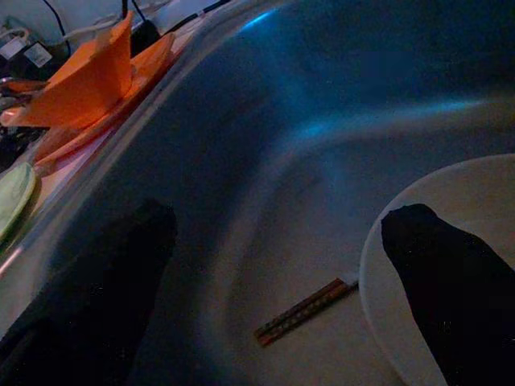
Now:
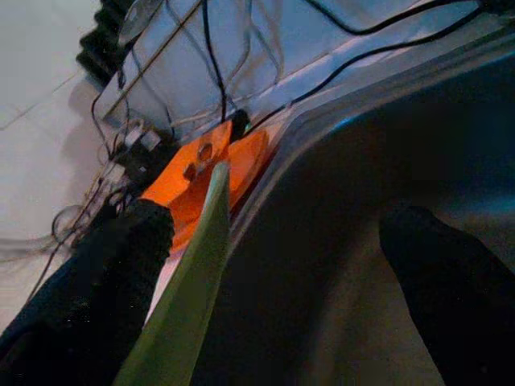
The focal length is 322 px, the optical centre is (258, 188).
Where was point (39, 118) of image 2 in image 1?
out of view
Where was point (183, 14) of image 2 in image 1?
out of view
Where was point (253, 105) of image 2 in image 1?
[162, 16]
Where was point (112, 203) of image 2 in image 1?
out of view
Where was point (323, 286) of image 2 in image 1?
[228, 199]
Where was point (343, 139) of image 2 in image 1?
[253, 40]
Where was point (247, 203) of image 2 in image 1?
[145, 102]
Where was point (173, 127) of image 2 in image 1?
[68, 39]
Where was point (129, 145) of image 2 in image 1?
[8, 58]
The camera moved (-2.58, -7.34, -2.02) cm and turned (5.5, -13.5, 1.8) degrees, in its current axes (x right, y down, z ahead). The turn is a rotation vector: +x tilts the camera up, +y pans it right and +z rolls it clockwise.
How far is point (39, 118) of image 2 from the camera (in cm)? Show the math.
Match in image 1: out of view, so can't triangulate
Depth by eye ≈ 82.7 cm
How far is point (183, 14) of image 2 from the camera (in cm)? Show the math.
Match in image 1: out of view, so can't triangulate
Depth by eye ≈ 47.7 cm
